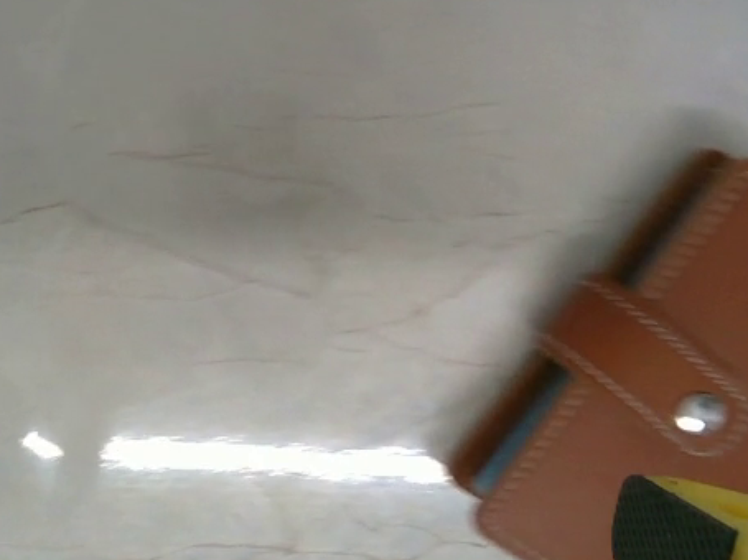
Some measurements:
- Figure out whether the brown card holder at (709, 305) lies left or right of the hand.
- The brown card holder at (709, 305) lies to the gripper's right.
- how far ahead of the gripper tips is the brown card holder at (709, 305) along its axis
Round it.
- The forward offset of the brown card holder at (709, 305) from the gripper's fingertips along the tool axis is 6 cm.
